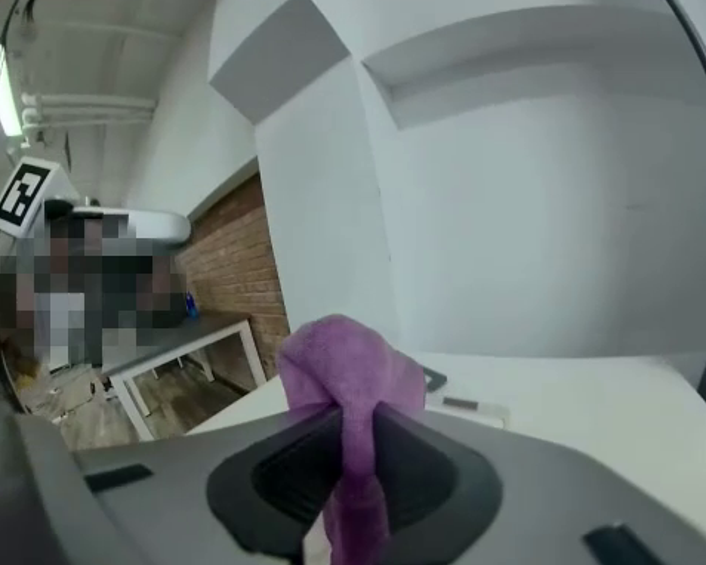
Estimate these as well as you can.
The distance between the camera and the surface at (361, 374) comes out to 10.0 cm.
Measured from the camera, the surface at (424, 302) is 65.1 cm away.
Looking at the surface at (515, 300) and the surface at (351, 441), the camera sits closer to the surface at (351, 441).
